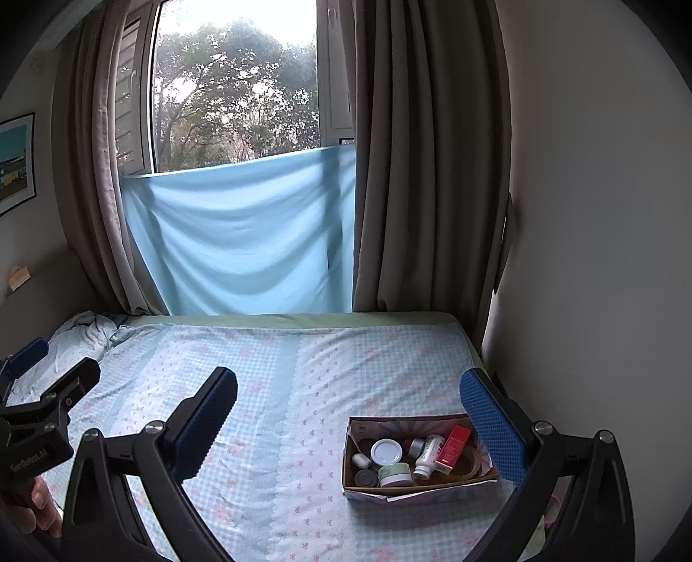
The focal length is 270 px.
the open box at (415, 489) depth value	38.3 centimeters
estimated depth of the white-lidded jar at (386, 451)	49.9 centimeters
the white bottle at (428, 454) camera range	48.5 centimeters
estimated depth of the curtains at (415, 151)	75.3 centimeters
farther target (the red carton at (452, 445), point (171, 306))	Point (171, 306)
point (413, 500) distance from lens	40.6 centimeters
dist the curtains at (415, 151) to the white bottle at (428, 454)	86.4 centimeters
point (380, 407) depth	65.9 centimeters
